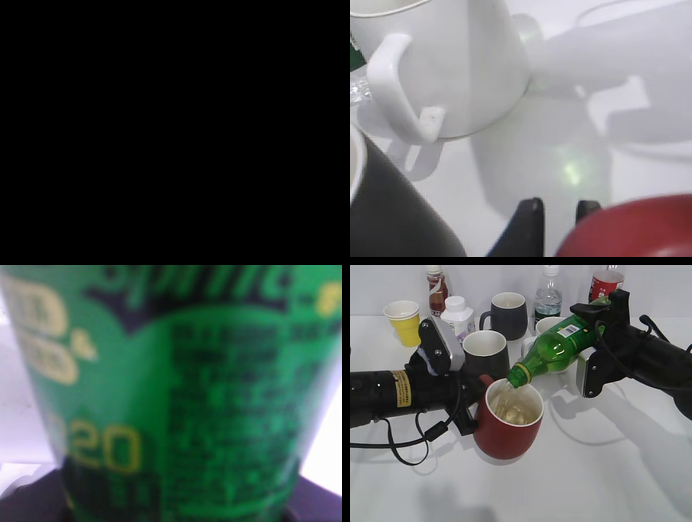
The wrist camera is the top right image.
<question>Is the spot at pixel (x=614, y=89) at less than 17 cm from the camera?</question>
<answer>No</answer>
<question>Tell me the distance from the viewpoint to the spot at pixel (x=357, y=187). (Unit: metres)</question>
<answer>I'd estimate 0.142 m.</answer>
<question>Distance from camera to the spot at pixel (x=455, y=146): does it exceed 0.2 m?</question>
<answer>Yes</answer>
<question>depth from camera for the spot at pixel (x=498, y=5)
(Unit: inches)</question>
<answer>The camera is 10.1 in from the spot at pixel (x=498, y=5).</answer>
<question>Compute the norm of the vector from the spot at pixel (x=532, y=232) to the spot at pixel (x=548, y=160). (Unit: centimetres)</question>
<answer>Close to 14.3 cm.</answer>
